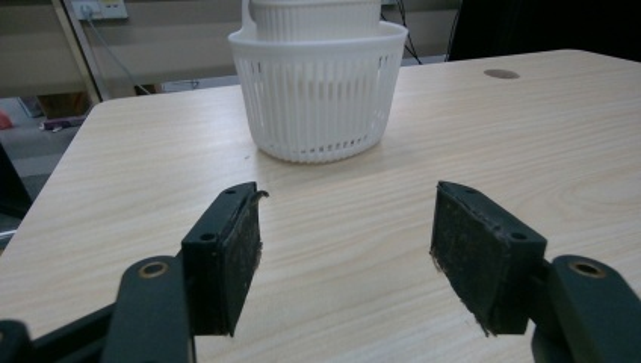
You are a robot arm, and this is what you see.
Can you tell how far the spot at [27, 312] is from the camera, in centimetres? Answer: 15.8
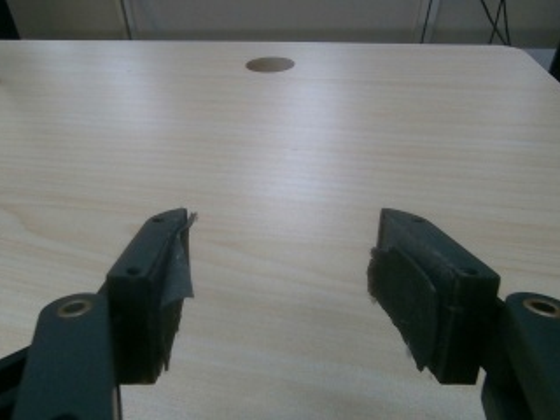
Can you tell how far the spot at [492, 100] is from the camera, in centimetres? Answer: 33.0
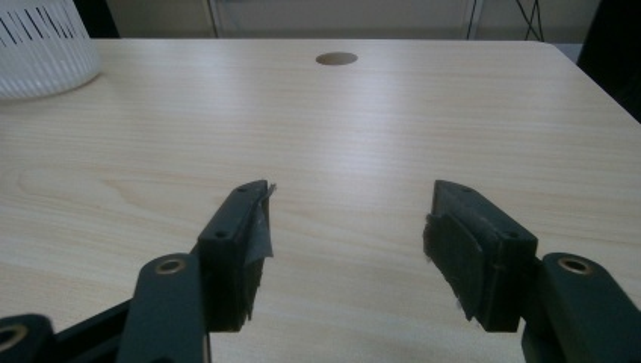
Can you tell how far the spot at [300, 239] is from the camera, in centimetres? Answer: 17.7
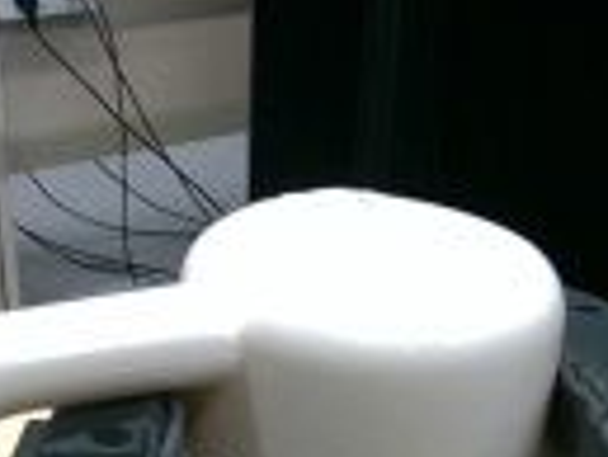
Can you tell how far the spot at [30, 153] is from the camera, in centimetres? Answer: 170.4
